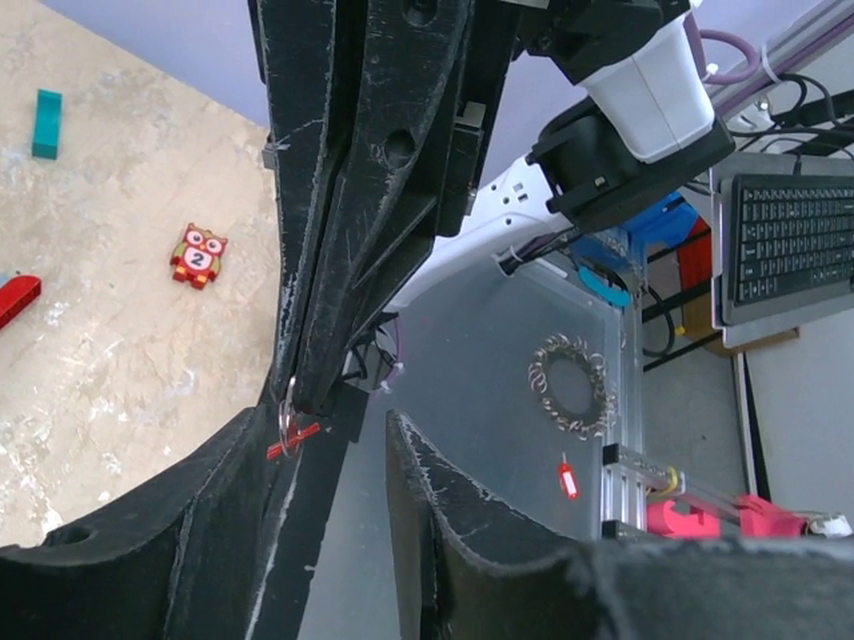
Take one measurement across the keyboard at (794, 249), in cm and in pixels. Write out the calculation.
Physical span: about 12.7 cm
Edge pixels: (794, 176), (794, 292)
Apparent span = 292 - 176 = 116 px
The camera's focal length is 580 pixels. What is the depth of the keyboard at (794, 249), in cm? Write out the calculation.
Distance from the camera = focal length * physical span / apparent span = 580 * 12.7 / 116 = 63.5 cm
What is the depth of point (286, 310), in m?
0.162
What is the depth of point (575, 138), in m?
0.455
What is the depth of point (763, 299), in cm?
59.5
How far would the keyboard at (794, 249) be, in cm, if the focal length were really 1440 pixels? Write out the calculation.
Distance from the camera = focal length * physical span / apparent span = 1440 * 12.7 / 116 = 157.7 cm
